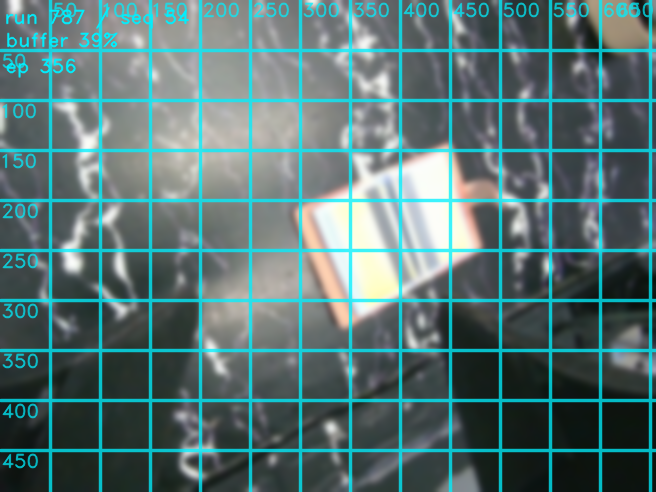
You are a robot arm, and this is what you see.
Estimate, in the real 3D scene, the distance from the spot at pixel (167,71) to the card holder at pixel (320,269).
6.9 inches
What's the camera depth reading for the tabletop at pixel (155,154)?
10.6 inches
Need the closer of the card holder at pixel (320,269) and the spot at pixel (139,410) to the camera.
The spot at pixel (139,410)
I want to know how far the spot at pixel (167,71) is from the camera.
10.6 inches
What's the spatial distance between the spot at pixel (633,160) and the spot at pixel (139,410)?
22.0 inches
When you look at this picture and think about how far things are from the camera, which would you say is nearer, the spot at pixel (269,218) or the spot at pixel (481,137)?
The spot at pixel (269,218)
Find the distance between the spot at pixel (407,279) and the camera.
13.3 inches
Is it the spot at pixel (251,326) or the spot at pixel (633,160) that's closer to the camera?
The spot at pixel (251,326)
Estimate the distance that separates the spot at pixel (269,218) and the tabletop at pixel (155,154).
3.5 inches
